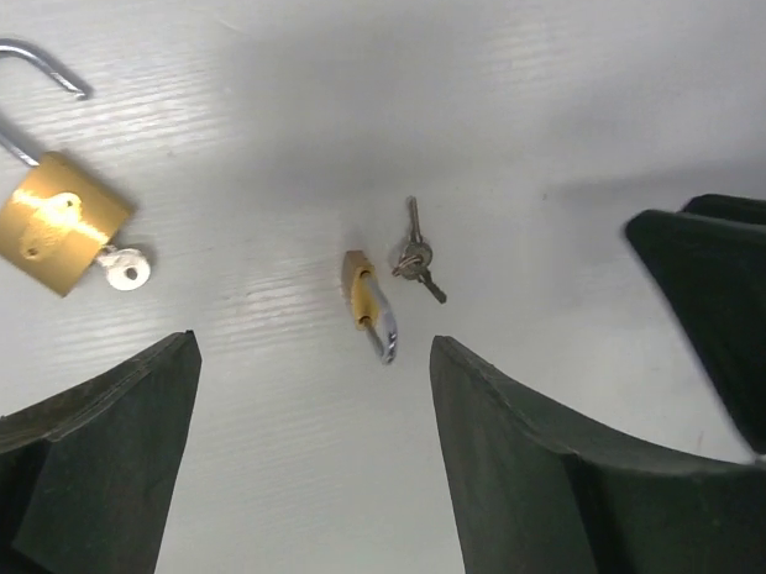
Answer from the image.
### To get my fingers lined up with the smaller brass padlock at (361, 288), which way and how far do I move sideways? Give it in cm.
1.7 centimetres to the right, more or less.

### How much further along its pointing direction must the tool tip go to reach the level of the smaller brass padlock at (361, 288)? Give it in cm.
That'd be 6.2 centimetres.

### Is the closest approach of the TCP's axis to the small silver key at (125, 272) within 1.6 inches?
no

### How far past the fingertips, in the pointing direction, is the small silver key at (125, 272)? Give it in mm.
Approximately 68 millimetres.

